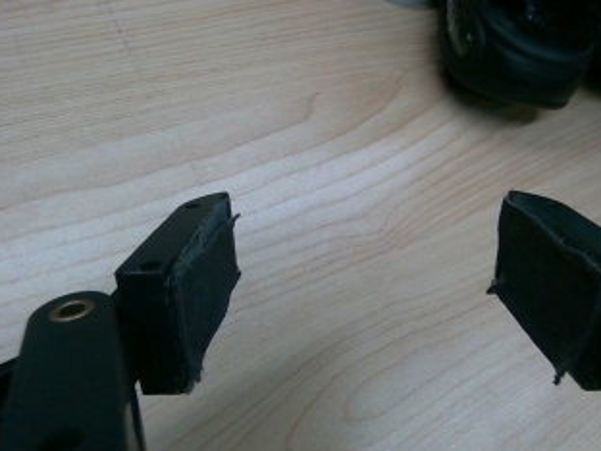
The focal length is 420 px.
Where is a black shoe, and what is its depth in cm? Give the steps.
Location: (517, 43)
Endpoints: (442, 53), (590, 53)
Size in the image = 590 - 442 = 148 px
Actual size ~ 7.0 cm
Distance from the camera = focal length * actual size / size in the image = 420 * 7.0 / 148 = 19.9 cm
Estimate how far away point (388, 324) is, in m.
0.154
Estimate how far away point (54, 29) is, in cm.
17.9
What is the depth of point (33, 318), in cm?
6.9
